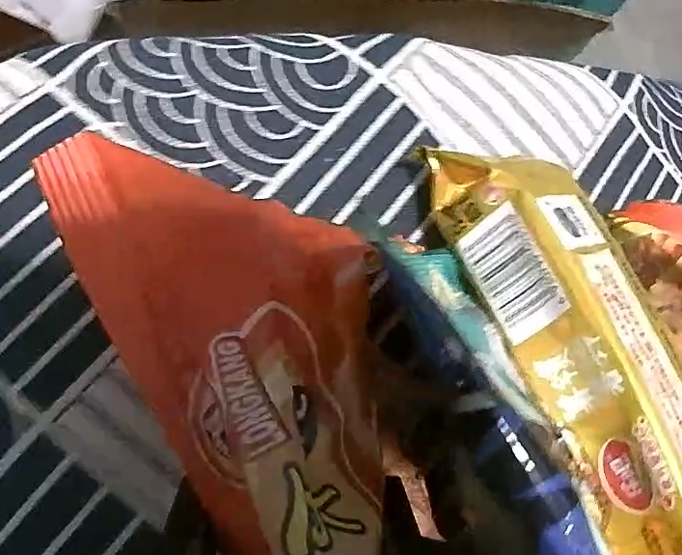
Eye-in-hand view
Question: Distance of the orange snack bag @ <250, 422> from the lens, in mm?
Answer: 93 mm

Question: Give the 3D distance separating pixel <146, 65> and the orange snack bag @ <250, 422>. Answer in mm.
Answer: 127 mm

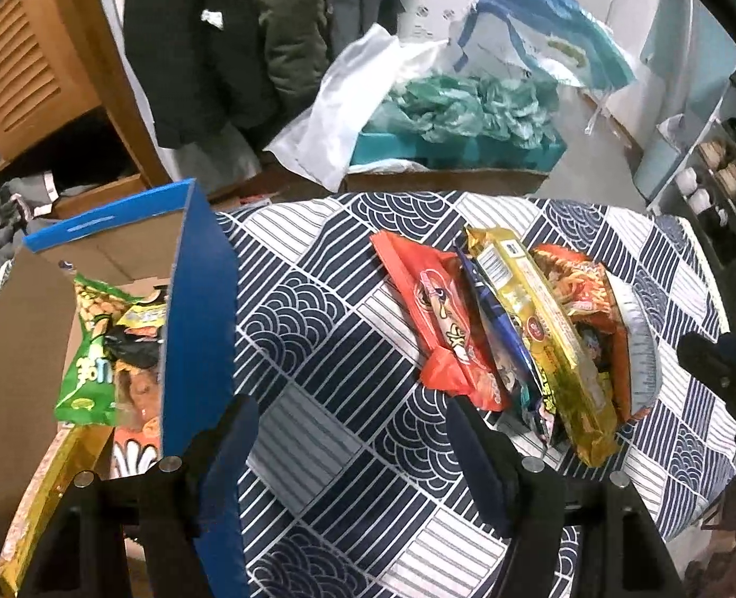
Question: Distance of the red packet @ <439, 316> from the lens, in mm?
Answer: 206 mm

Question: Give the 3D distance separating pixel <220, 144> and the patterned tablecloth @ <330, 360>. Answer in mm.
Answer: 596 mm

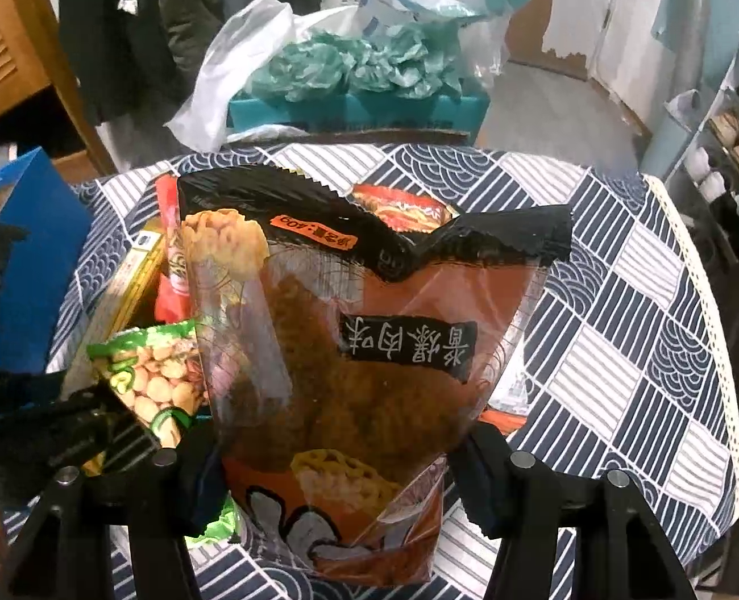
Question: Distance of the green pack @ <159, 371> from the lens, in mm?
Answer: 152 mm

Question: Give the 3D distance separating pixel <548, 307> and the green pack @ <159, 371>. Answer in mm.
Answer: 273 mm

